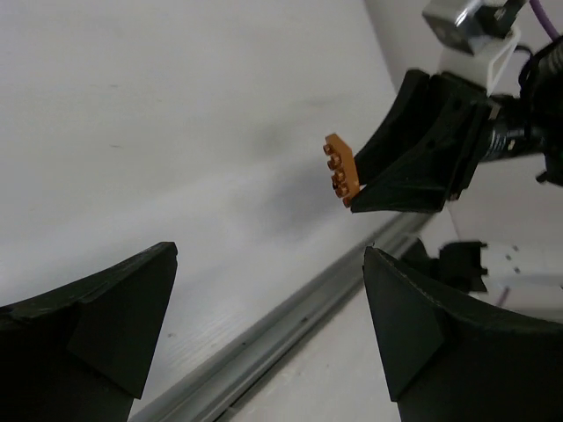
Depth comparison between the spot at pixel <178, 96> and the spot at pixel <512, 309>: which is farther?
The spot at pixel <512, 309> is the farther one.
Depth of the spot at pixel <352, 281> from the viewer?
55.7 centimetres or so.
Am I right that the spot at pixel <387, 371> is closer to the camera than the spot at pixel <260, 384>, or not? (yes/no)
Yes
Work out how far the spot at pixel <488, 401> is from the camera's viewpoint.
I'd estimate 6.3 centimetres.
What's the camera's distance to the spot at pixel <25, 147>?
Roughly 28.9 centimetres.
